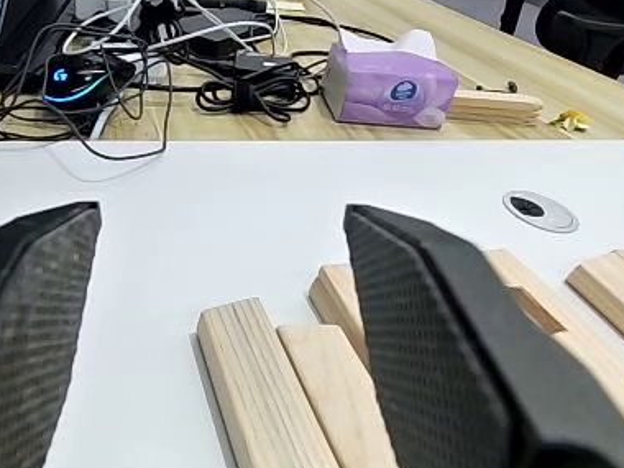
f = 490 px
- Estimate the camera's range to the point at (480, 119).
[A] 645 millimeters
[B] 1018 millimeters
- A
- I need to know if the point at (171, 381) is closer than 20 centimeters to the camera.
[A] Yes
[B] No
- B
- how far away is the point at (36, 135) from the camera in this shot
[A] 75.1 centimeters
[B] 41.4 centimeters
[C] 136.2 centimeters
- B
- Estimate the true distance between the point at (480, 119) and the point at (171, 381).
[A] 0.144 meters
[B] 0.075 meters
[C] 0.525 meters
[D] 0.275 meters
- C
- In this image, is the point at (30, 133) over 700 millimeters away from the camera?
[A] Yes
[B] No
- B
